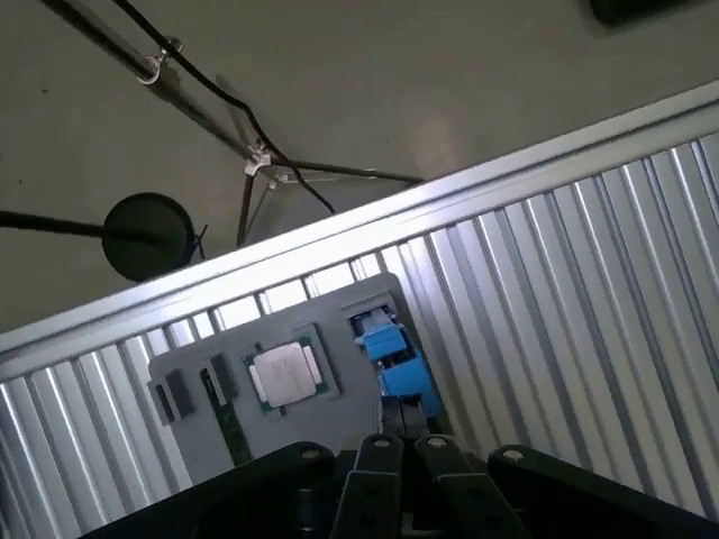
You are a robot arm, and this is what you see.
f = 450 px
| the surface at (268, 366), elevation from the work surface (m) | 0.02 |
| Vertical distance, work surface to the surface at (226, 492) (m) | 0.25 |
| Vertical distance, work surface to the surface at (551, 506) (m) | 0.25 |
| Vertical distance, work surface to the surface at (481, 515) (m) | 0.27 |
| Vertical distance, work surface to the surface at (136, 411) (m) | 0.00 |
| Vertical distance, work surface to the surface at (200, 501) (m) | 0.26 |
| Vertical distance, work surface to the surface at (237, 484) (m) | 0.25 |
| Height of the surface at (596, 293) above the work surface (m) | 0.00 |
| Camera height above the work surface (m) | 0.35 |
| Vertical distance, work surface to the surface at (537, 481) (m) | 0.24 |
